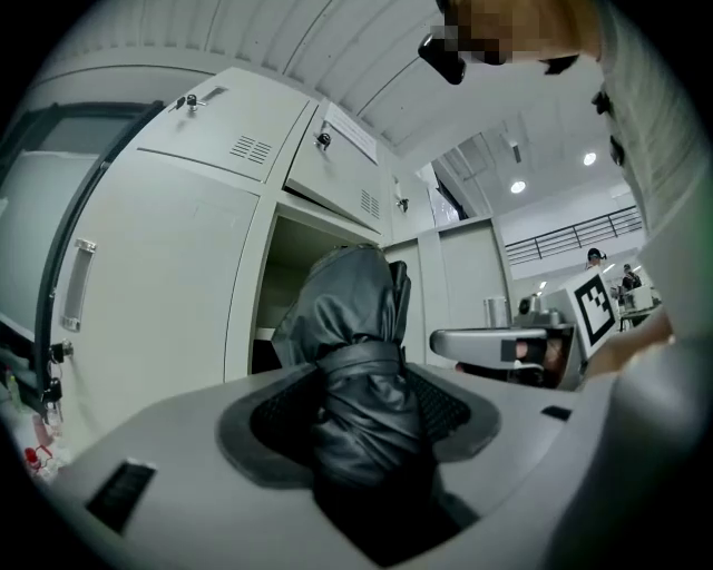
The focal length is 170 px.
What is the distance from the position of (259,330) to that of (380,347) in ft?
0.735

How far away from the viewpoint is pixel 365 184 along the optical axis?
398 mm

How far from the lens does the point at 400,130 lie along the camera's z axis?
4.022 feet

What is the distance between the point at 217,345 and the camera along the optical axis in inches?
6.42

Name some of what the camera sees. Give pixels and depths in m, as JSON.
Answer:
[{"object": "umbrella", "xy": [358, 335], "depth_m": 0.109}]

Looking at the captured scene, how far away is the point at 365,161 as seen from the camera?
0.421 meters

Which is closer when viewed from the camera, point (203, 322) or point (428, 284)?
point (203, 322)

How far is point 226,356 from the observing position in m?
0.167

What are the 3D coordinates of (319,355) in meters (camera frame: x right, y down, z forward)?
(-0.027, 0.048, 0.107)

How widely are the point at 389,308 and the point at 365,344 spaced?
3.1 centimetres

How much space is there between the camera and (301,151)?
0.264m

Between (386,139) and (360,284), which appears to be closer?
(360,284)

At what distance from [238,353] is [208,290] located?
0.290 ft

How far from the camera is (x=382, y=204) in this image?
0.433m

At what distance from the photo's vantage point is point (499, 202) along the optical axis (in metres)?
3.770

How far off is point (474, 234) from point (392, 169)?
0.419 m

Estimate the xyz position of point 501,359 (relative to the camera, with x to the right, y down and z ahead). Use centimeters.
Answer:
(11.3, 5.9, 10.3)

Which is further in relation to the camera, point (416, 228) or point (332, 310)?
point (416, 228)
